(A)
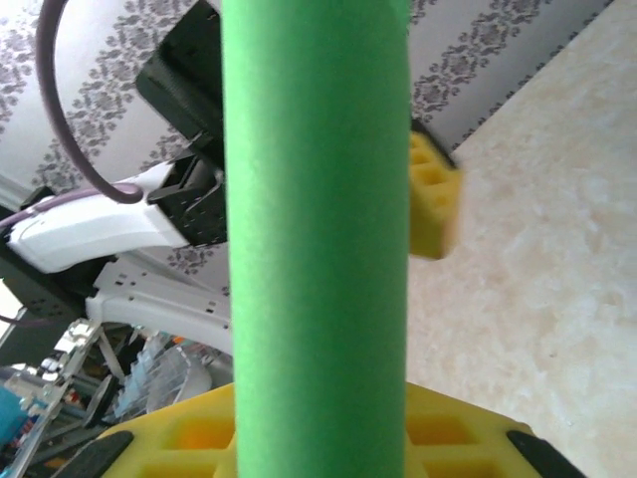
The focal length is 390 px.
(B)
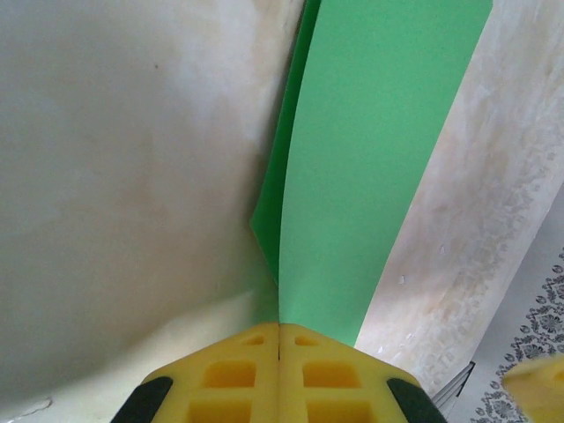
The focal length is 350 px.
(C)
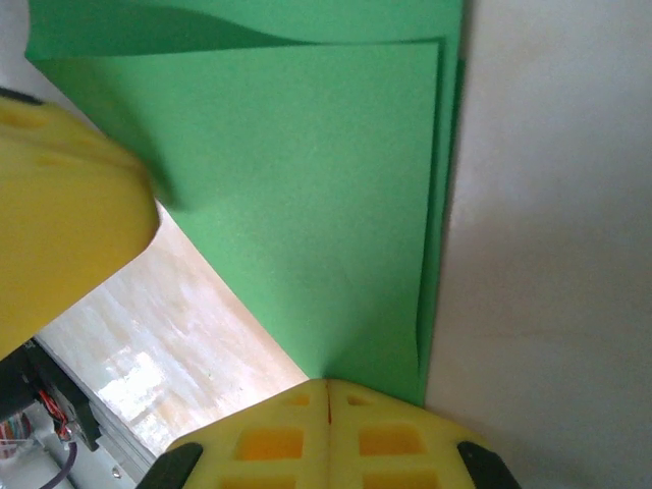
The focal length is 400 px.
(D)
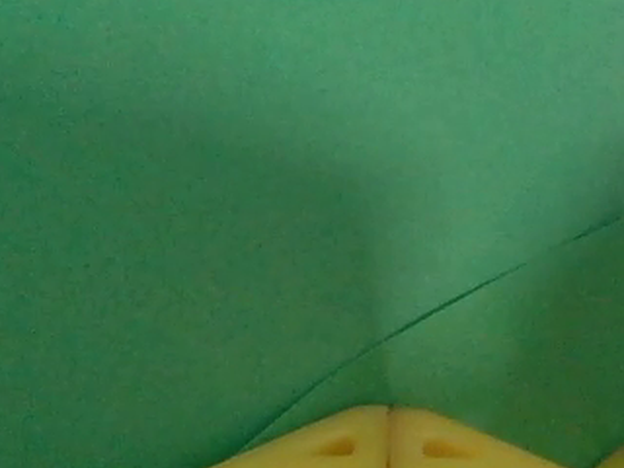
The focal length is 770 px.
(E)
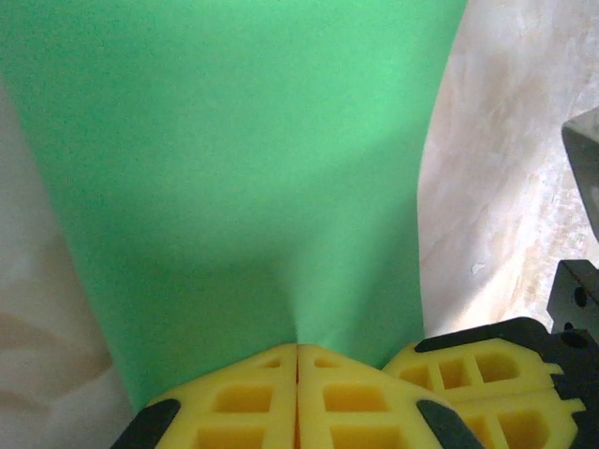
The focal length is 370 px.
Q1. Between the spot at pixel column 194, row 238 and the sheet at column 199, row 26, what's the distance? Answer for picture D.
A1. 0.8 inches

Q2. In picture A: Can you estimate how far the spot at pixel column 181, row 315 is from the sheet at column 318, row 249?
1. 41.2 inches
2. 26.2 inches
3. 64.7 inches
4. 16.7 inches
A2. 4.

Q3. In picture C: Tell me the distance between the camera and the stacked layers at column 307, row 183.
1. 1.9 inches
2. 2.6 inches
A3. 2.

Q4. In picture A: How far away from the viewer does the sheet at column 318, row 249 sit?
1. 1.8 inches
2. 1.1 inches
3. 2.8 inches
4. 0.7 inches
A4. 1.

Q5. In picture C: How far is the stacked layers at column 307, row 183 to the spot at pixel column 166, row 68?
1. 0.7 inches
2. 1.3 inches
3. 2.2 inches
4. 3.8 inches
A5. 2.

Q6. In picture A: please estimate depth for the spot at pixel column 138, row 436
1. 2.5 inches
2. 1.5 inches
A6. 1.

